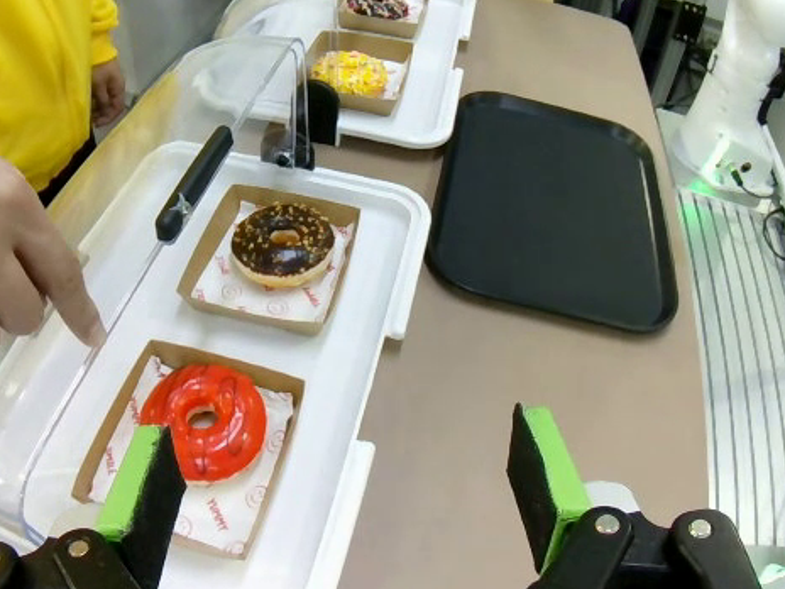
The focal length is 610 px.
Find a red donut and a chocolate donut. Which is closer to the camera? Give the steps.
Red donut: at (215, 452), depth ≈ 40.6 cm
Chocolate donut: at (283, 246), depth ≈ 54.3 cm
Compare the depths: 40.6 < 54.3
Answer: red donut
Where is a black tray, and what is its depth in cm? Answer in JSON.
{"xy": [550, 215], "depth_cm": 62.1}
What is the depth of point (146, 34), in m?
1.323
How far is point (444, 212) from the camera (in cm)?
61.9
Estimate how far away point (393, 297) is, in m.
0.518
